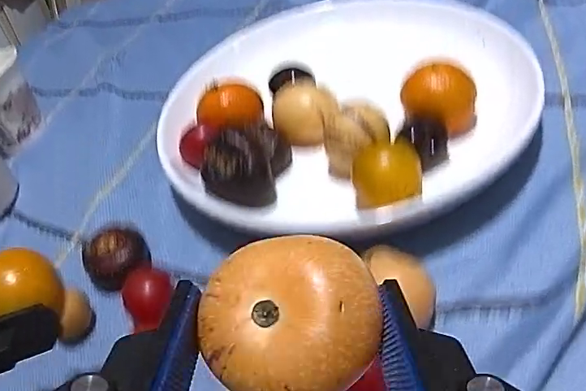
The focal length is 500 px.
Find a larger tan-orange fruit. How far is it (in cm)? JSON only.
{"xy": [290, 320], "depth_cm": 9.6}
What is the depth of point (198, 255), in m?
0.29
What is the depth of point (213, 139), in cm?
29.3
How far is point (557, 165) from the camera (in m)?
0.27
